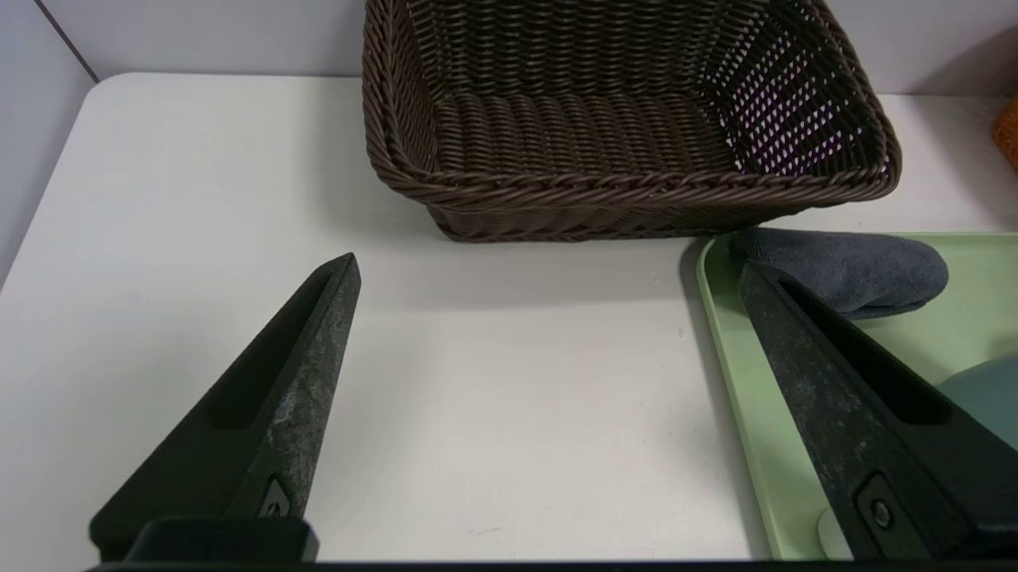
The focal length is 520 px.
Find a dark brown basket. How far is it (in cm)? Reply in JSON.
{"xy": [635, 191], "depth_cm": 25.6}
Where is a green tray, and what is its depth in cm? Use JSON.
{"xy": [740, 397], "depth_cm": 30.1}
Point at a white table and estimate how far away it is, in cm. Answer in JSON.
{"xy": [516, 382], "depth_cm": 30.5}
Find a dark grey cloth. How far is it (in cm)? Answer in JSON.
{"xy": [852, 266], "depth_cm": 30.8}
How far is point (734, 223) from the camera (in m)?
0.34
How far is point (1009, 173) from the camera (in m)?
0.44
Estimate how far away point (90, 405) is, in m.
0.27
